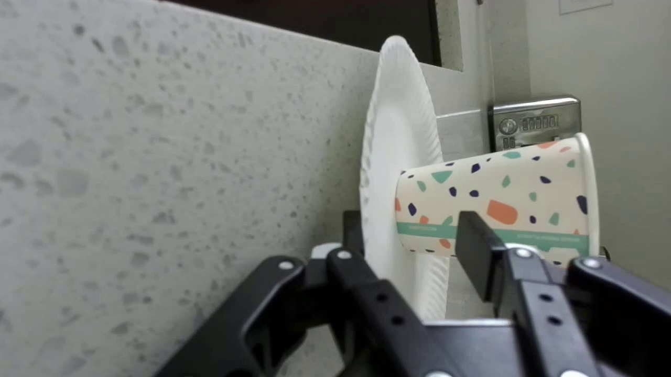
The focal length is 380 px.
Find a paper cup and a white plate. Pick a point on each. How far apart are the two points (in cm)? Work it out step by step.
Paper cup: at (466, 194), depth ≈ 20.9 cm
White plate: at (390, 152), depth ≈ 23.9 cm
Gap in the image plane ≈ 4.6 cm
Depth gap = 23.9 - 20.9 = 3.0 cm
Straight-line distance = √(gap in the image plane² + depth gap²) = √(4.6² + 3.0²) = 5.5 cm
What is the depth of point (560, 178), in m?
0.178
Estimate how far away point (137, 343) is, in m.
0.087
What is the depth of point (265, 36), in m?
0.138
